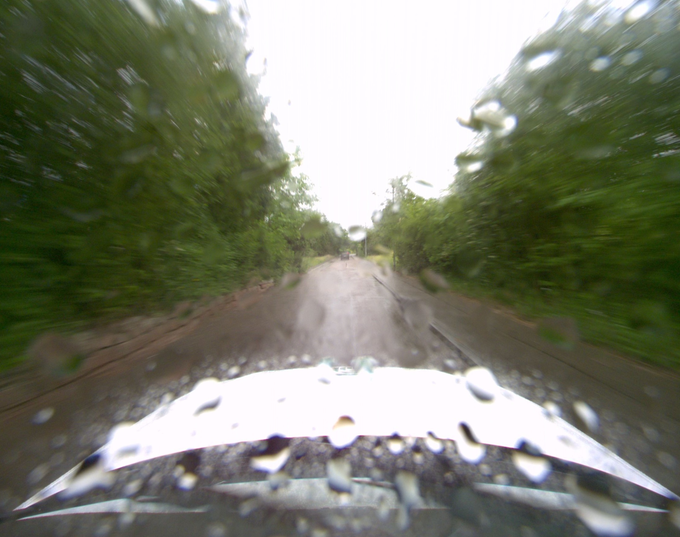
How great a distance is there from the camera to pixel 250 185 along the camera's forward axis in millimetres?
7516

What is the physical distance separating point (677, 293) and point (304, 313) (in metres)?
6.59

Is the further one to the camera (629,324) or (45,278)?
(629,324)

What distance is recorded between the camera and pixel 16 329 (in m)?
2.87

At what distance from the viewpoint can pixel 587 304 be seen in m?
4.73

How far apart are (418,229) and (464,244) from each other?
465 centimetres

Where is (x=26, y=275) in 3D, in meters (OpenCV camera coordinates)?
(-3.06, 0.06, 2.97)

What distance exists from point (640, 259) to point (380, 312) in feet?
16.3

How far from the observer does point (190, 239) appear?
6.65m

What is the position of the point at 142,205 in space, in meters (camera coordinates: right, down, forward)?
(-3.32, -1.06, 5.04)

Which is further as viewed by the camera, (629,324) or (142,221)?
(142,221)

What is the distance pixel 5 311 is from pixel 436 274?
13201 mm

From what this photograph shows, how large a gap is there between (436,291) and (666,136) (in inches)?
267

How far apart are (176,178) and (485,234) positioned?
7298mm

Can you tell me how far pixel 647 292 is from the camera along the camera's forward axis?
4384mm

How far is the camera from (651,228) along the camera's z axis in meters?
3.56

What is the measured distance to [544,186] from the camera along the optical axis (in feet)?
15.6

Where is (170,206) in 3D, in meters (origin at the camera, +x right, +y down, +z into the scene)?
(-3.43, -1.25, 6.08)

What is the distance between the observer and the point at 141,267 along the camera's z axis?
4953 mm

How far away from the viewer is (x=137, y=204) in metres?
4.43

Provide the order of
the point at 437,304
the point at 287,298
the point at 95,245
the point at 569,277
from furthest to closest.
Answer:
the point at 287,298 > the point at 437,304 > the point at 569,277 > the point at 95,245

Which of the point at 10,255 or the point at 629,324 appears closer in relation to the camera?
the point at 10,255

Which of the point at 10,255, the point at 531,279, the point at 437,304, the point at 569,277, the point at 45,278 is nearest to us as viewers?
the point at 10,255
